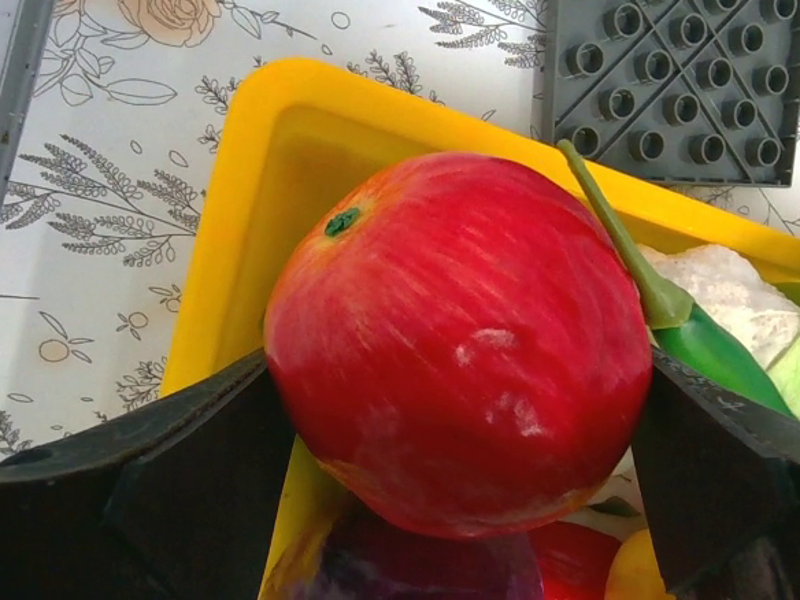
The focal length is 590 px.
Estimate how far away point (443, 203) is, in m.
0.107
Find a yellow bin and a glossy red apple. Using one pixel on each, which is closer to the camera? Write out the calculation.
Yellow bin: at (319, 126), depth ≈ 16.5 cm
Glossy red apple: at (460, 359), depth ≈ 9.5 cm
Compare the depths: 9.5 < 16.5
Answer: glossy red apple
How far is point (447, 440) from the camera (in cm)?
9.7
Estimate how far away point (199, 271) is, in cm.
15.2
